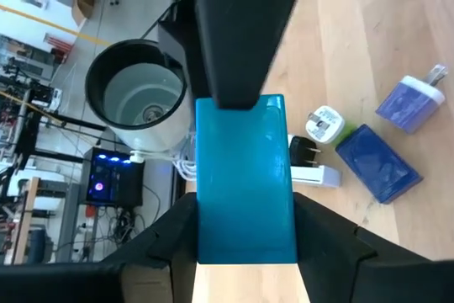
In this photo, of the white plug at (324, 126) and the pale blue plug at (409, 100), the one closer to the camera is the pale blue plug.
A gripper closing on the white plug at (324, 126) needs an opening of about 0.030 m.
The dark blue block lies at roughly 0.220 m from the camera.
